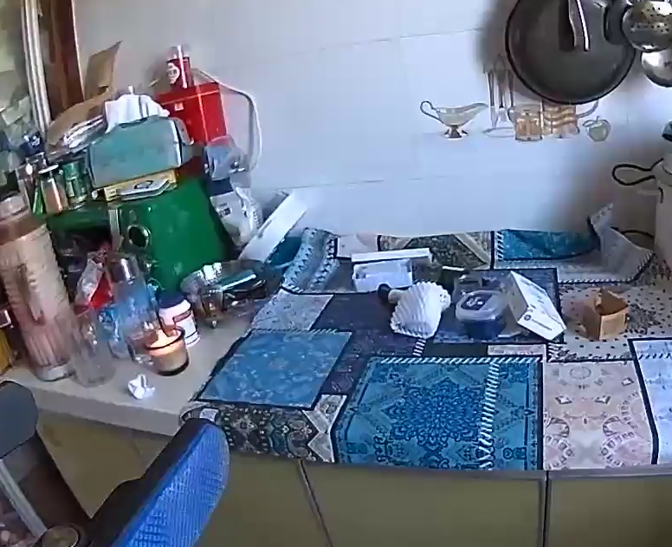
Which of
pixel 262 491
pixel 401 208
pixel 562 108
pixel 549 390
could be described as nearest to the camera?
pixel 549 390

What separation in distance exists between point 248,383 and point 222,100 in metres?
0.648

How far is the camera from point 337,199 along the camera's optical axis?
1.122 metres

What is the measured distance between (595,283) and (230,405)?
0.643 metres

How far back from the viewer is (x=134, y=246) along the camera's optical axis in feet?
3.067

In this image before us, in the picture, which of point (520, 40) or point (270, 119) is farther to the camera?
point (270, 119)

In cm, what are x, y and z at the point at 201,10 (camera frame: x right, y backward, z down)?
(-32.0, -104.5, -56.5)

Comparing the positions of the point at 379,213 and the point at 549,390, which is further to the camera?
the point at 379,213

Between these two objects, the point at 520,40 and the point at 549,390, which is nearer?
the point at 549,390

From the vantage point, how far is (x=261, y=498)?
779mm

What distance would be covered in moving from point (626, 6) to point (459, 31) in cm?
31.3

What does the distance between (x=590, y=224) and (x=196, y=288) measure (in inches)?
28.91

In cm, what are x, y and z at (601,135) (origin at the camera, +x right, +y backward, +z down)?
(49.0, -88.4, -26.5)

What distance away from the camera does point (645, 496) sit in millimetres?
538

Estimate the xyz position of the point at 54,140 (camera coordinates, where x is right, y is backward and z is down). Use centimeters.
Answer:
(-62.5, -101.9, -28.0)

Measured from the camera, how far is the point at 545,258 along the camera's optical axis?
979mm

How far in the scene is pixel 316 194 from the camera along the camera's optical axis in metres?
1.134

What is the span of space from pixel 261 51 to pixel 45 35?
61.9cm

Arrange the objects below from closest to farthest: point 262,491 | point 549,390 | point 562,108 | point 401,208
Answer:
1. point 549,390
2. point 262,491
3. point 562,108
4. point 401,208

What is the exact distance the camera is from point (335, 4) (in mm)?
951

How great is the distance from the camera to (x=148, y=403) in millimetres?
766

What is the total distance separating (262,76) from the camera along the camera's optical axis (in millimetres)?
1065

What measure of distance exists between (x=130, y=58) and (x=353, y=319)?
0.840 meters
